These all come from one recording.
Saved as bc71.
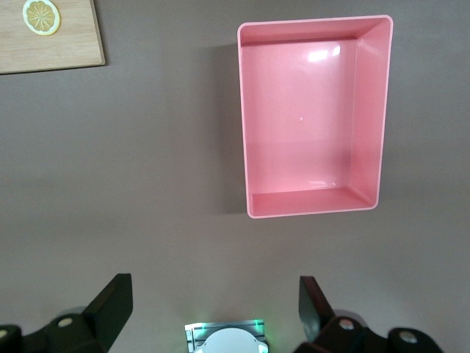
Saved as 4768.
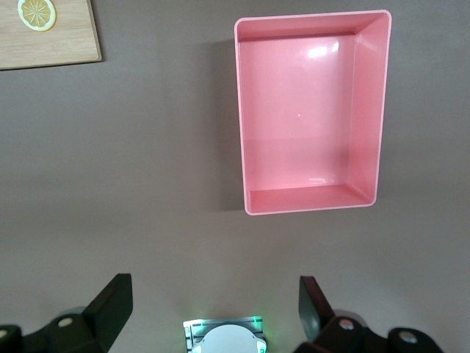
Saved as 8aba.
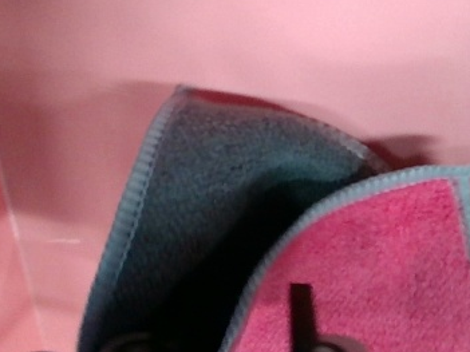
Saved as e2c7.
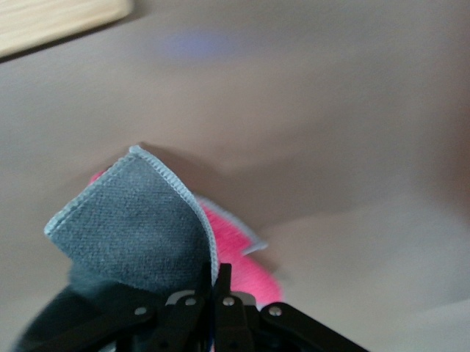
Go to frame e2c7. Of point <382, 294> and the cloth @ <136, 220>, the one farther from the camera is point <382, 294>.
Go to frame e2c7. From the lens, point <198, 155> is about 172 mm away.
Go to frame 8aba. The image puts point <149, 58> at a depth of 158 mm.
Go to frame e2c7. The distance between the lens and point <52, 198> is 174 mm.
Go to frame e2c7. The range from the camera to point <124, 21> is 133 mm.
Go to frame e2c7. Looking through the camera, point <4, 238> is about 184 mm away.
